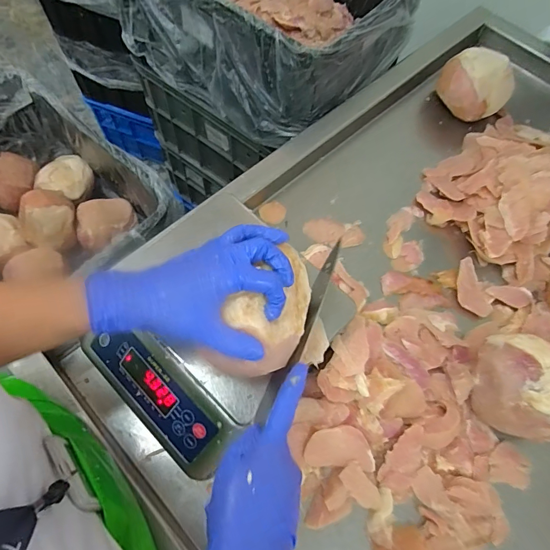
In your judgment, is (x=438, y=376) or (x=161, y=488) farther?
(x=438, y=376)

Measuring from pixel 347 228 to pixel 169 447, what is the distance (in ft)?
1.28

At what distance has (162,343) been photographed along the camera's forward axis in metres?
0.43

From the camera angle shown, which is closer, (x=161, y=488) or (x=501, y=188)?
(x=161, y=488)

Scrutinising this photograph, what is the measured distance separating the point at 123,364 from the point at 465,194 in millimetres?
554

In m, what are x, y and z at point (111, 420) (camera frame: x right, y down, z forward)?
(-0.202, 0.179, 0.499)

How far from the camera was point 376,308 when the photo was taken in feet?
1.88

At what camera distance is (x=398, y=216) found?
2.117ft

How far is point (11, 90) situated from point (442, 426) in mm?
1030

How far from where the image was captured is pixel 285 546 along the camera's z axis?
0.29 meters

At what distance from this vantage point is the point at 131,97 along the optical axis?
1.36 m

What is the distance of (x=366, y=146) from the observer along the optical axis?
0.70 meters

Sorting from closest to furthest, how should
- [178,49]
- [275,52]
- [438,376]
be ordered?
[438,376] < [275,52] < [178,49]

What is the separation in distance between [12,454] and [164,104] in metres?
0.89

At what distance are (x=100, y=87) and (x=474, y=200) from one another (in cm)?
128.0

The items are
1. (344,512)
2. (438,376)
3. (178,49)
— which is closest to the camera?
(344,512)

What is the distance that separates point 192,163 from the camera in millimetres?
1097

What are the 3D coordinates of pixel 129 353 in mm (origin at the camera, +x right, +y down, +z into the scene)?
(-172, 93, 477)

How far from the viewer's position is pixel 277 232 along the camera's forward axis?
385 millimetres

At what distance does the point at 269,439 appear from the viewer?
33.2cm

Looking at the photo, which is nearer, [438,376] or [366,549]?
[366,549]

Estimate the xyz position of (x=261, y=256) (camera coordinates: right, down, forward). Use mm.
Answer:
(-12, -16, 357)

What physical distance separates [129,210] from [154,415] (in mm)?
603
